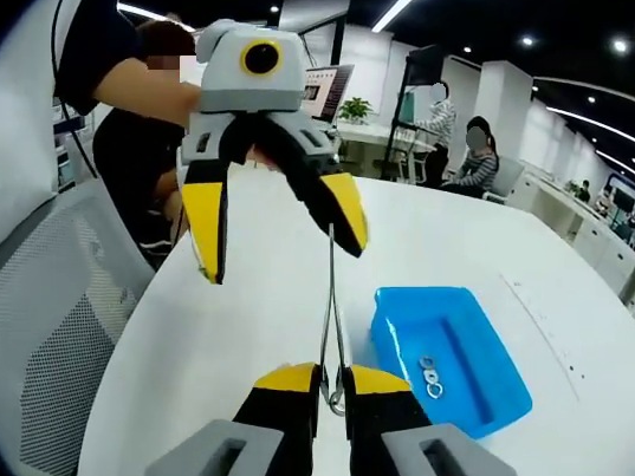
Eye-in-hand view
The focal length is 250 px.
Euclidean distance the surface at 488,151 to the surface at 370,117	2880mm
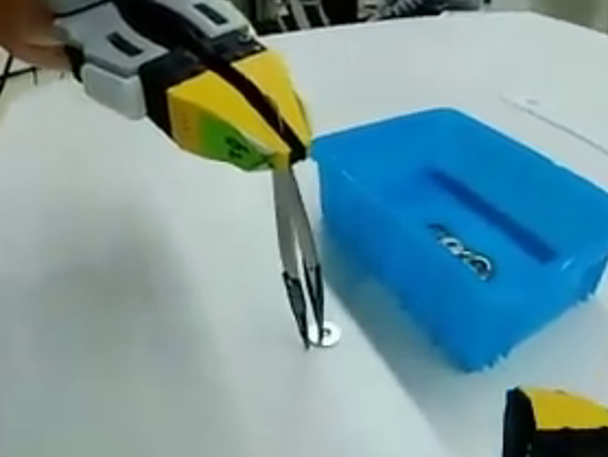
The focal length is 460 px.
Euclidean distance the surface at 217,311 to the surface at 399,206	142mm
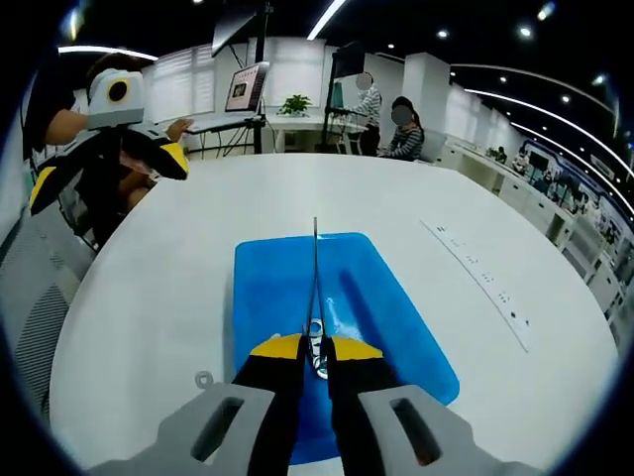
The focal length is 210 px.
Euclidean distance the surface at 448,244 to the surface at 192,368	364mm
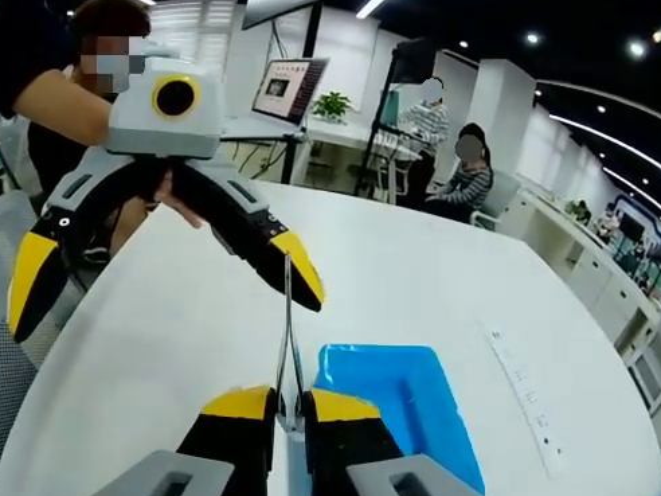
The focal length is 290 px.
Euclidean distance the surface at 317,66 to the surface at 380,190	1759mm
